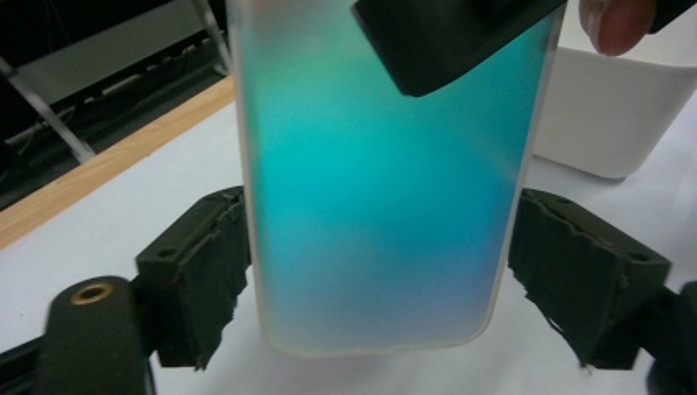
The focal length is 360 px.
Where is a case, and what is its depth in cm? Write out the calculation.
Pixel: (378, 204)
Edges: (245, 178), (523, 178)
Size in pixels = 523 − 245 = 278 px
Real size ≈ 6.0 cm
Distance from the camera = focal length × real size / size in pixels = 360 × 6.0 / 278 = 7.8 cm
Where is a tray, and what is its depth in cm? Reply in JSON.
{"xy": [607, 106], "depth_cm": 21.9}
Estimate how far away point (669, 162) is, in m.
0.27
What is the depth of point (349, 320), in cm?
8.9
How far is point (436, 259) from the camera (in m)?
0.08
